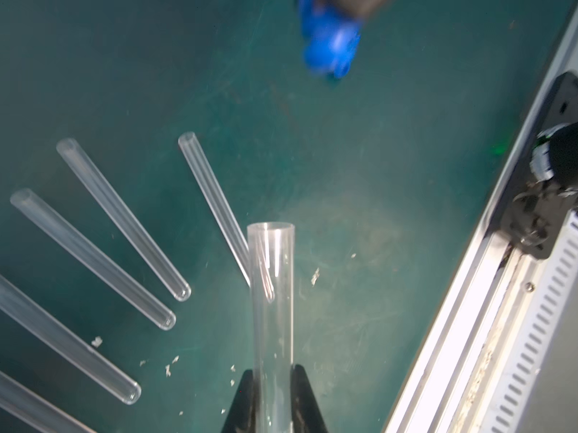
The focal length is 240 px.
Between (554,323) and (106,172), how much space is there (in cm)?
47.0

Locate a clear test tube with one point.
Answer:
[273,299]

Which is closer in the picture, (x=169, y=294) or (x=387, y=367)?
(x=169, y=294)

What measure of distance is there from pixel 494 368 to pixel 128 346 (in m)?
0.351

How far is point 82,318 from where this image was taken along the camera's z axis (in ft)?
0.585

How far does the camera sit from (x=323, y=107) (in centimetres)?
24.2

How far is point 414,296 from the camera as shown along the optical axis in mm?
246

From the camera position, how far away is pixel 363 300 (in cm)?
23.4

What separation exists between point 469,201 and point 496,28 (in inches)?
7.52

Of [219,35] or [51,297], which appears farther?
[219,35]

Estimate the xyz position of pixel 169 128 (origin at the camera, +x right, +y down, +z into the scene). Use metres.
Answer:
(-0.104, -0.071, 0.208)

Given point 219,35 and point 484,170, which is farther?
point 484,170

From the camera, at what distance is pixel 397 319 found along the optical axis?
24.0 centimetres

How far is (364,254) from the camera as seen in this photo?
0.781 ft

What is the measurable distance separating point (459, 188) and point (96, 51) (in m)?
0.364

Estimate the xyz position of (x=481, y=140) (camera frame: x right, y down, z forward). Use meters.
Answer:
(0.207, -0.076, 0.281)

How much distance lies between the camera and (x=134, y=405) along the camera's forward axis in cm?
18.1

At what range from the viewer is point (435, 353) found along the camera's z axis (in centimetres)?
24.5
